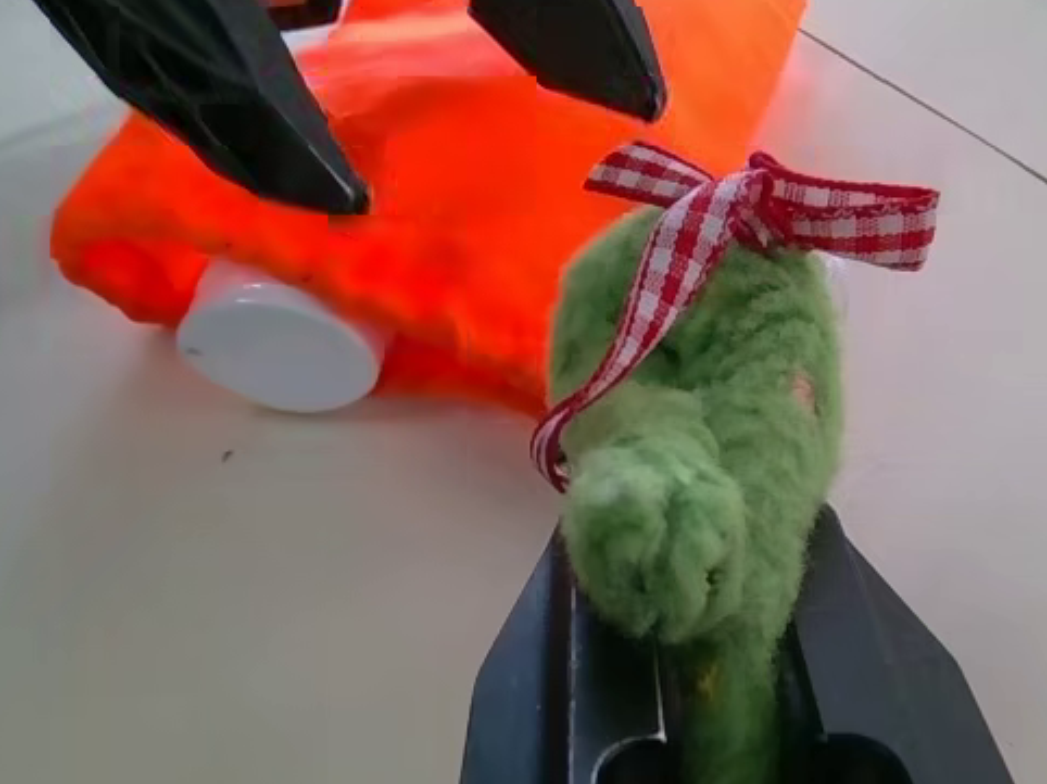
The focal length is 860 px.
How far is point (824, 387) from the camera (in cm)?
8.3
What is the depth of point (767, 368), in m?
0.080
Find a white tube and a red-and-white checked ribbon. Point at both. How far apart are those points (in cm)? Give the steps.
White tube: at (283, 337), depth ≈ 17.7 cm
Red-and-white checked ribbon: at (770, 207), depth ≈ 8.9 cm
Offset in the image plane ≈ 8.2 cm
Depth offset = 17.7 − 8.9 = 8.8 cm
Total distance = √(offset in the image plane² + depth offset²) = √(8.2² + 8.8²) = 12.0 cm
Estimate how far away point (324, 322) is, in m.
0.175
